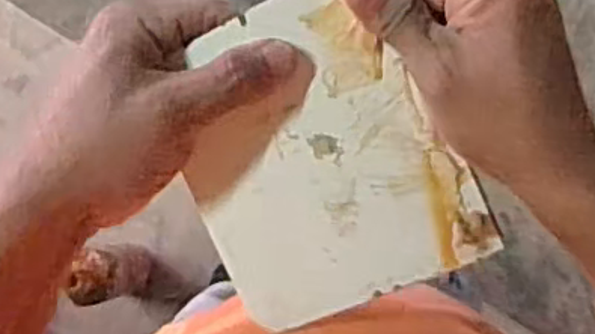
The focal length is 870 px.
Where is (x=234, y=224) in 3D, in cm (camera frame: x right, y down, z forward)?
(-2.8, 2.6, 39.1)

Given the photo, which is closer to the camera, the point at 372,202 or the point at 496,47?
the point at 496,47

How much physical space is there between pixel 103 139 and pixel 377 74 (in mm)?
123

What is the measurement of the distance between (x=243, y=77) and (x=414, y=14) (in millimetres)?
78

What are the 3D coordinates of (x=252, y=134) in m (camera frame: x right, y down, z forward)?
(-0.020, -0.014, 0.384)

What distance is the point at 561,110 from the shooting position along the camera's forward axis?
14.86 inches

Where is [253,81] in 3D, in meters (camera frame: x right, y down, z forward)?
(-0.019, -0.036, 0.371)

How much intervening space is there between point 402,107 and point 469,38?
4.8cm

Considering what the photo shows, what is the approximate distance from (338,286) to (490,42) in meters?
0.128

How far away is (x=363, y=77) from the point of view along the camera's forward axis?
1.275ft

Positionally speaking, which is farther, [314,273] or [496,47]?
[314,273]

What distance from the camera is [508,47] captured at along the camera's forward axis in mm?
354

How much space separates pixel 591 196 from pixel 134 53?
0.690 feet

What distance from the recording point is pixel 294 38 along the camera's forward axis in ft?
1.258

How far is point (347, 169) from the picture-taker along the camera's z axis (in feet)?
1.289

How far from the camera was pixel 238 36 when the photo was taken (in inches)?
15.08

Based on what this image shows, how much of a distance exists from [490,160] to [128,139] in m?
0.154

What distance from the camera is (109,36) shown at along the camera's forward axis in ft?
1.204

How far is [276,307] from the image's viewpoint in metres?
0.398

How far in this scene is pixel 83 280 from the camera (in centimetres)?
127.9
